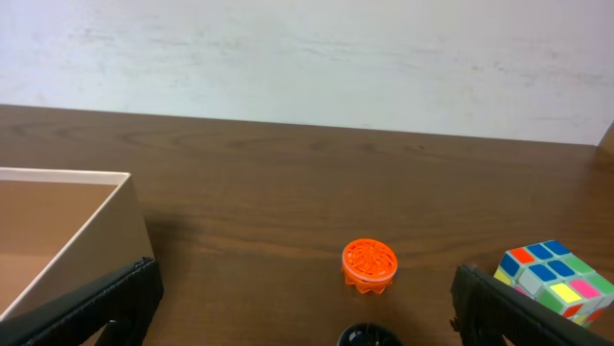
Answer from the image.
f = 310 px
To pick up the orange toy, how wide is it across?
[A] 8 cm [B] 5 cm
[B]
How far away from the viewer does the pastel puzzle cube near 544,272 sit?
[A] 15 cm [B] 25 cm [C] 42 cm [D] 71 cm
[B]
If I'm looking through this camera, how far away is the orange toy?
[A] 16 cm [B] 29 cm
[B]
